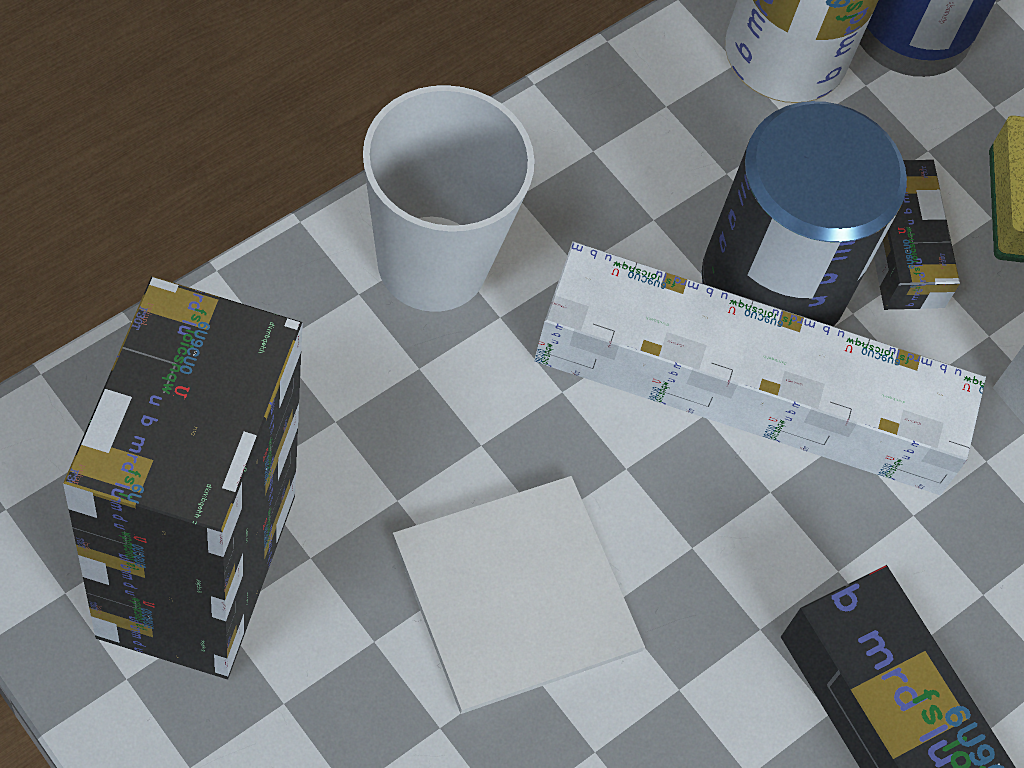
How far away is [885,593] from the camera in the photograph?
90.9 cm

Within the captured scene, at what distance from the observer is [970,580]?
96.0 cm

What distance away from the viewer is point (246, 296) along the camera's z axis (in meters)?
0.984

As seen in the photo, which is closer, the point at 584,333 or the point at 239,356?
the point at 239,356

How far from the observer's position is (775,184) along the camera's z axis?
914mm

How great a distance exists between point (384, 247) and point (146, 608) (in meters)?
0.208

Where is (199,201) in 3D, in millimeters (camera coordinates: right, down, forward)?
(-298, -174, 1964)

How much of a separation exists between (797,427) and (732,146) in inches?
6.69

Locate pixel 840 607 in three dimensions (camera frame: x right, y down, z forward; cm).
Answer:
(14.4, 9.8, 90.3)

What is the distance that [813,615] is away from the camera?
35.44 inches

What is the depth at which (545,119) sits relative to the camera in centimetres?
104.8

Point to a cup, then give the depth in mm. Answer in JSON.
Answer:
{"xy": [443, 182], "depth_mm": 988}

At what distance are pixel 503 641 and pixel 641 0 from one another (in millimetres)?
1323

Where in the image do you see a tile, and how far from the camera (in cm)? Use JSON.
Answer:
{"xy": [517, 594], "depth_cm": 92.6}

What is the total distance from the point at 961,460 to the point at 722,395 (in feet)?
0.371

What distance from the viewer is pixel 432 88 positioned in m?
0.933

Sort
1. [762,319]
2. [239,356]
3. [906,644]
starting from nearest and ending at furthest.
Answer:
[239,356] < [906,644] < [762,319]

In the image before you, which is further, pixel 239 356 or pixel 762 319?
pixel 762 319

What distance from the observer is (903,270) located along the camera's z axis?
1.000 metres
